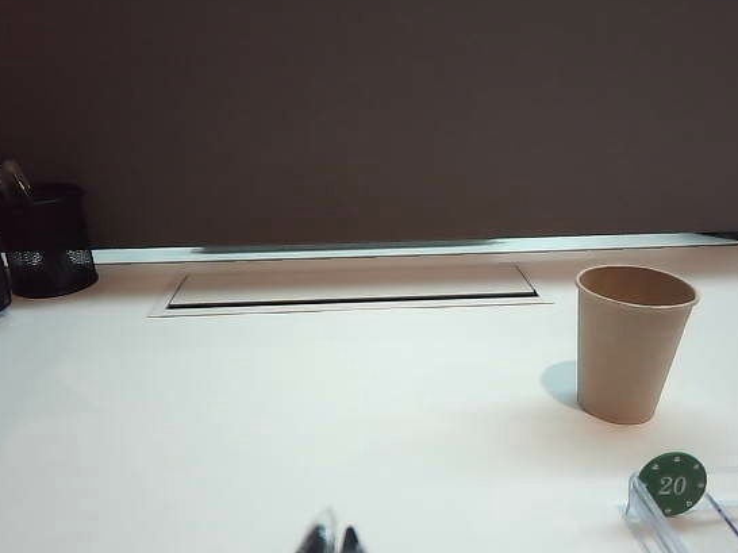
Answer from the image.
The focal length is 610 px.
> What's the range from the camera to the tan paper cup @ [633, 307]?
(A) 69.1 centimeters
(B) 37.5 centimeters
B
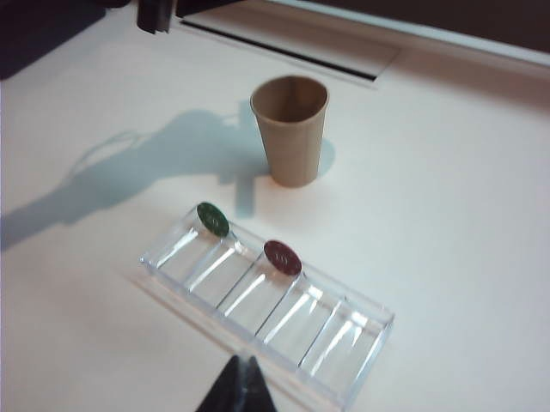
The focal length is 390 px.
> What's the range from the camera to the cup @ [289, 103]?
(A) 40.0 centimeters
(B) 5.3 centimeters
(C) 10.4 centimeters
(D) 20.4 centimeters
A
